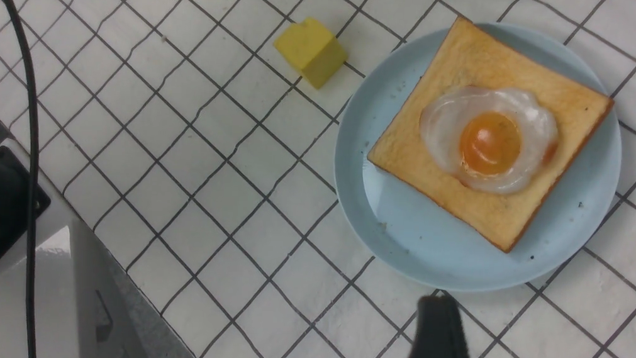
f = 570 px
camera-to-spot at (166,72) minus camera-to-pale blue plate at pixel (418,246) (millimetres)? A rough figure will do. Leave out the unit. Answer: 127
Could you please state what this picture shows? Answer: The picture shows a pale blue plate holding a slice of toast topped with a fried egg, with a yellow block nearby on a white surface marked with a dark grid.
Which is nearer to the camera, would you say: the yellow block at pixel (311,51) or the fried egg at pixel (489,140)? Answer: fried egg
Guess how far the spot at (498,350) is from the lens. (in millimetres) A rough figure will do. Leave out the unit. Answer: 347
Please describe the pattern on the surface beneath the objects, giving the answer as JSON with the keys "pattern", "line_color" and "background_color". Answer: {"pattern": "grid of crossing lines", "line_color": "black", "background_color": "white"}
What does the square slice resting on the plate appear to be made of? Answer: It appears to be made of toasted bread, or a material made to resemble it.
